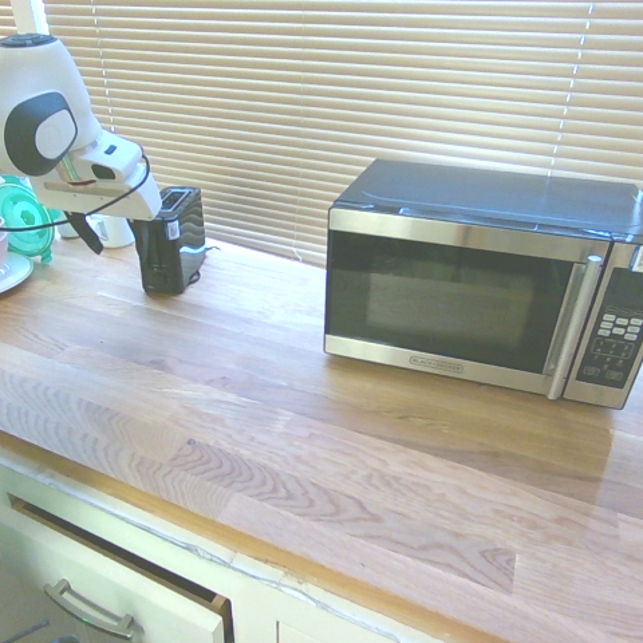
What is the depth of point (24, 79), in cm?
60.4
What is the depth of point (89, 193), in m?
0.777
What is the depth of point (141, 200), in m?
0.751
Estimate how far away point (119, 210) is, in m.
0.786
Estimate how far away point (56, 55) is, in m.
0.632
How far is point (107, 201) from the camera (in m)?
0.779
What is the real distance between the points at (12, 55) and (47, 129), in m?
0.089
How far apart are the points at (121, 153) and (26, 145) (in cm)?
14.6
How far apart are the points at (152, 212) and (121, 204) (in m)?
0.048
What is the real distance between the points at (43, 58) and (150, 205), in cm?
21.9
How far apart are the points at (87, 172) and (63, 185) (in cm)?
8.8
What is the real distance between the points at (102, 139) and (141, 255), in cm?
19.5
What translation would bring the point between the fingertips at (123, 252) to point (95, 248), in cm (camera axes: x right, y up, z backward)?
-4.5, 0.6, 0.6
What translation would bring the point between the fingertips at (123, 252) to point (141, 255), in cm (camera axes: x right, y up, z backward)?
3.7, -0.8, 2.7
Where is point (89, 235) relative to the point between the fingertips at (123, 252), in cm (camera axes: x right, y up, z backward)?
-4.7, 2.5, 2.8
